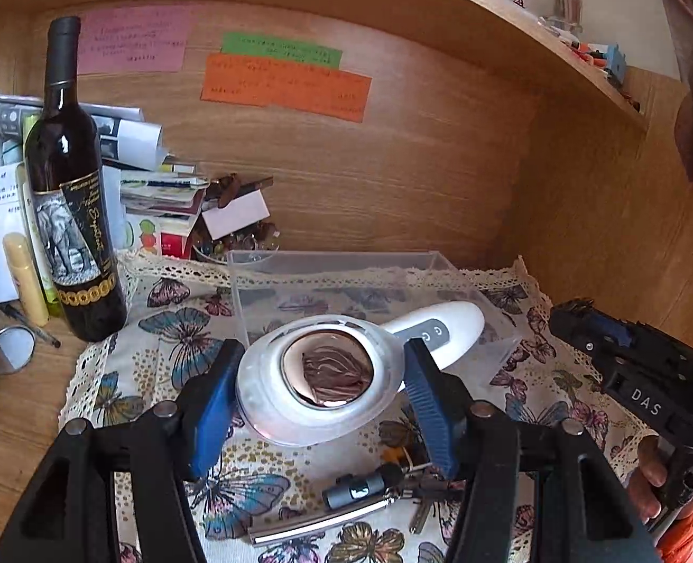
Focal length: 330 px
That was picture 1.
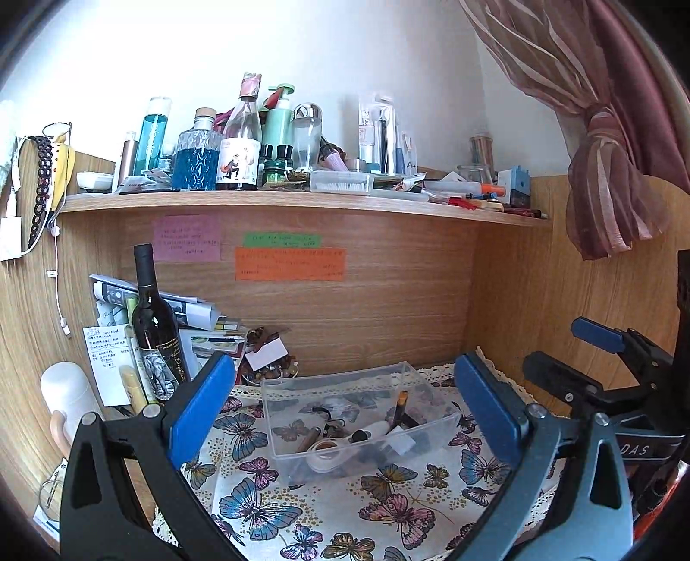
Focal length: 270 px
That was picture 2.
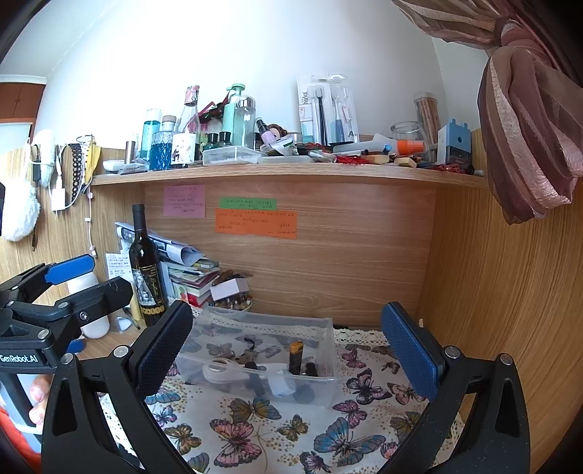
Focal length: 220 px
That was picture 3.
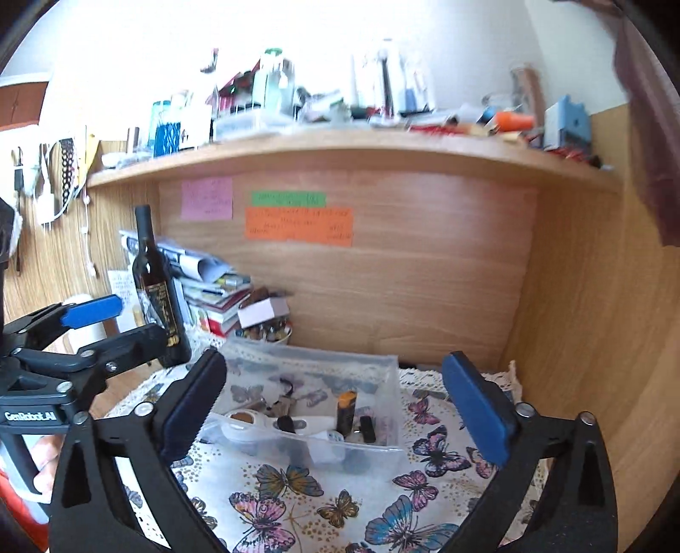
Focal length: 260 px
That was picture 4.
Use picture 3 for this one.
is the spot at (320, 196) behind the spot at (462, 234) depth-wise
Yes.
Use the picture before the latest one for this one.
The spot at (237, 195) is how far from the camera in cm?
From the lens, the spot at (237, 195) is about 51.9 cm away.
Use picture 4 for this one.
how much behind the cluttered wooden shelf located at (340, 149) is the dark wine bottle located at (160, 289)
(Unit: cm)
Measured from the camera, the dark wine bottle located at (160, 289) sits behind the cluttered wooden shelf located at (340, 149) by 15.8 cm.
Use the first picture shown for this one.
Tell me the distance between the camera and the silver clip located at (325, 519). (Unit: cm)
Along the camera's viewing axis, the silver clip located at (325, 519) is 17.3 cm out.
